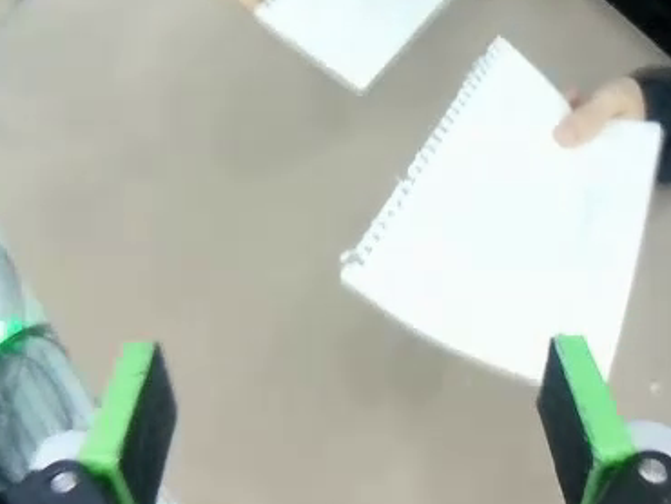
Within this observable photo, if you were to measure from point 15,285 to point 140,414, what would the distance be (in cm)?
76.2

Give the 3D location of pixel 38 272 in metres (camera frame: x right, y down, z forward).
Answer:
(-0.300, 0.025, 0.623)

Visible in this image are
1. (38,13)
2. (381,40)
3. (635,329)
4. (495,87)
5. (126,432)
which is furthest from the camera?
(38,13)

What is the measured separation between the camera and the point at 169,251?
0.592 meters

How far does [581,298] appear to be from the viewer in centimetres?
34.4

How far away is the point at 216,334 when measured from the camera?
570 millimetres

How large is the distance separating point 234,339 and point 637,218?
349mm

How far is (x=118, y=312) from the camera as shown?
59.6cm

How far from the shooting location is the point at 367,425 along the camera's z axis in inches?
20.83

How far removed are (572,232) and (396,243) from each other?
12.0 centimetres

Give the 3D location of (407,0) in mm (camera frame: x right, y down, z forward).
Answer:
(63, -232, 577)

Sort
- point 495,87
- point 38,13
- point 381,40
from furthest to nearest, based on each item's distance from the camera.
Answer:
point 38,13
point 381,40
point 495,87

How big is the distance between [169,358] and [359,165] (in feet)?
0.788

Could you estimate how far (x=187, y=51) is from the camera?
622mm

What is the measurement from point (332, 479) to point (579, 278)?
28.5 cm

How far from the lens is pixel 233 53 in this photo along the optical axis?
60.9 centimetres

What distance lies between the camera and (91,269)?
60.9 cm

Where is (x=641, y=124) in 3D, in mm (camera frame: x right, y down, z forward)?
(200, -83, 397)

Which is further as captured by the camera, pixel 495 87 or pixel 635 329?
pixel 635 329

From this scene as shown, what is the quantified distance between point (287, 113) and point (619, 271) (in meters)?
0.343

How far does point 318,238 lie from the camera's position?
0.561m

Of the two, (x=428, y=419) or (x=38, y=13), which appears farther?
(x=38, y=13)
